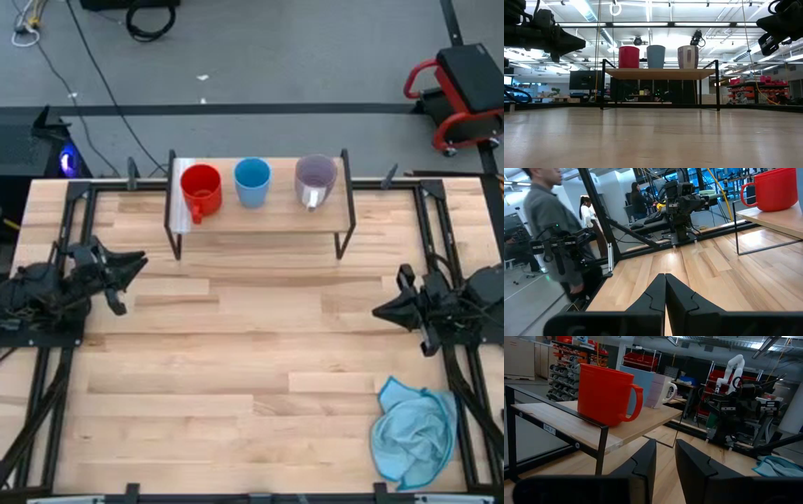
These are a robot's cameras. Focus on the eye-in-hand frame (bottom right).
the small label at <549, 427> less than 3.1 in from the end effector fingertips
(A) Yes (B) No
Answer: B
